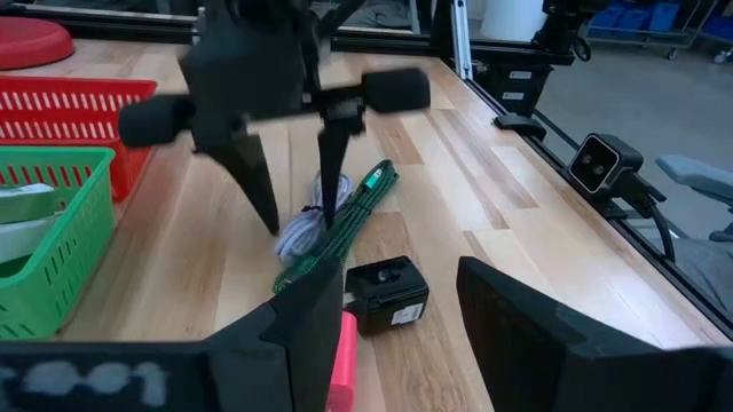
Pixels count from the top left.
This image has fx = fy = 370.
Operator: Need to know if the point at (710, 20) is further from the camera than the point at (56, 316).
Robot: Yes.
Operator: Locate a black charger block with one point.
Robot: (388, 293)
Operator: Compute the depth of the point at (331, 357) in camera coordinates.
Robot: 9.0 cm.
